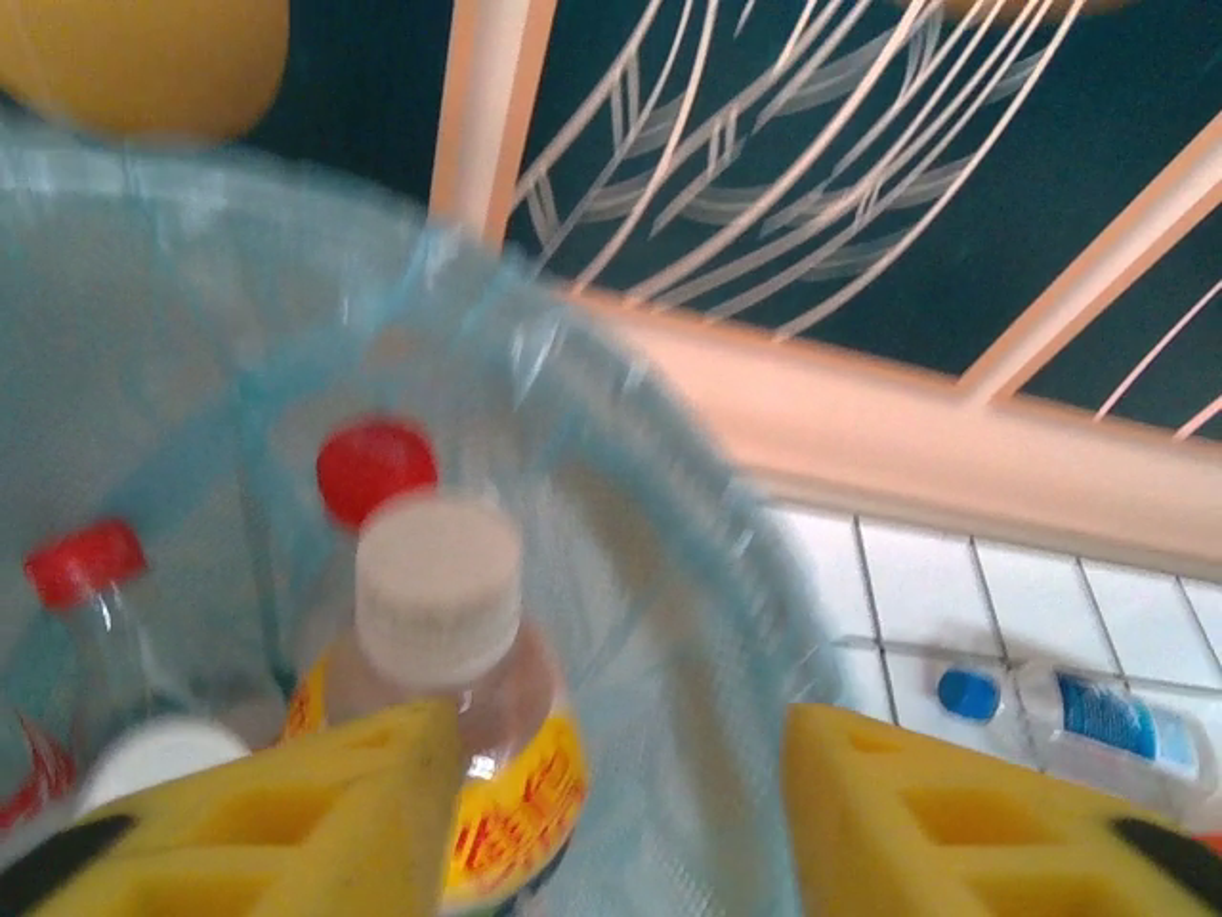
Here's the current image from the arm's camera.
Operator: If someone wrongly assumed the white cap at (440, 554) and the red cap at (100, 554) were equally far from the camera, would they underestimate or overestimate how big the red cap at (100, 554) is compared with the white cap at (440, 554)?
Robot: underestimate
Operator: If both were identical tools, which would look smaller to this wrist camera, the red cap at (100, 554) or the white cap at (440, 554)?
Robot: the red cap
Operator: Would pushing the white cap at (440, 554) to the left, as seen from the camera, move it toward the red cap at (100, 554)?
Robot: yes
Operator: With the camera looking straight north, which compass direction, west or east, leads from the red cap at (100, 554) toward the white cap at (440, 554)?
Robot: east
